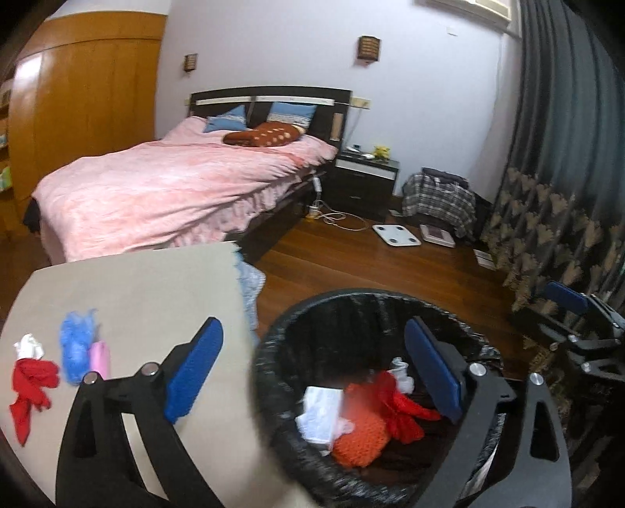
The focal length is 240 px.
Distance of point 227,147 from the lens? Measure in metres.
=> Roughly 1.409 metres from the viewpoint.
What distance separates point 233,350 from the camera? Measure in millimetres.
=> 273 millimetres, roughly.
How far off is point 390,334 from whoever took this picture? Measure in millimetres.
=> Somewhere near 386 millimetres.
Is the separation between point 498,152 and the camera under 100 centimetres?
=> no
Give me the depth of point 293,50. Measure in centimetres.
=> Looks like 166.4 centimetres.
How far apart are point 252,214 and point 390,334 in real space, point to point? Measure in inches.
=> About 35.0 inches apart.
